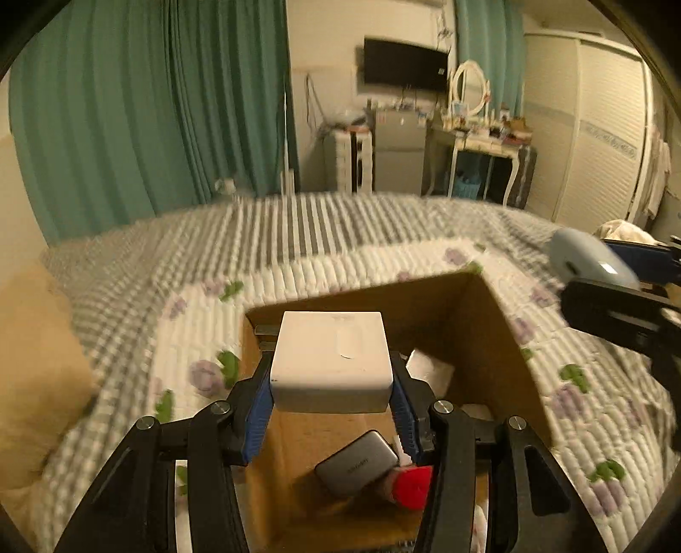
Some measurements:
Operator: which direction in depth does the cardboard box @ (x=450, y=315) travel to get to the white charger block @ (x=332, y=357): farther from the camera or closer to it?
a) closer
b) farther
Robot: a
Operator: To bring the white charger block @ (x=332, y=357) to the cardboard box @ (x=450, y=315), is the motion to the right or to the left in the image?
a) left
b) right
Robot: b
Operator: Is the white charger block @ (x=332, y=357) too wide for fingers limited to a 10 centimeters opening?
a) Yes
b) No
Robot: b
